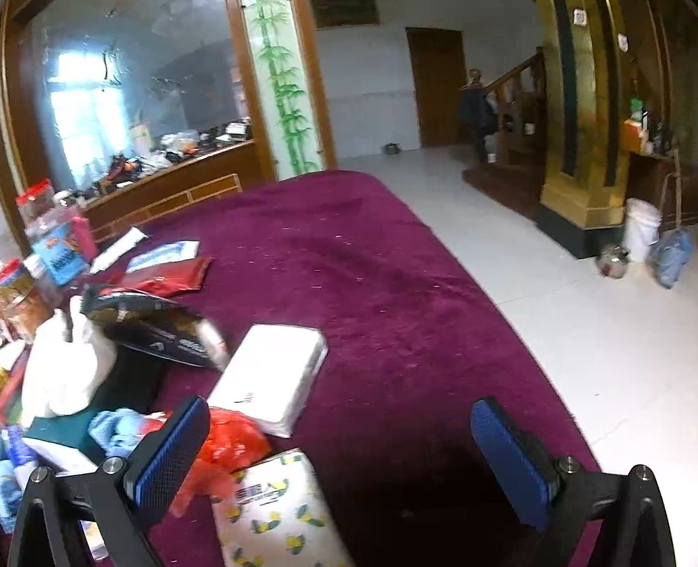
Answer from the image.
Between the red plastic bag at pixel (227, 444) and the desk at pixel (368, 280), which is further from where the shot was taken?
A: the desk
B: the red plastic bag
A: the desk
What's the depth to the lemon-print tissue pack at pixel (282, 527)?
A: 25mm
B: 51mm
C: 200mm
D: 101mm
D: 101mm
Verify: the spot at (424, 74) has smaller depth from the camera than the white tissue pack at pixel (270, 378).
A: No
B: Yes
A: No
the camera and the spot at (368, 74) more than 5900mm apart?
A: No
B: Yes
A: No
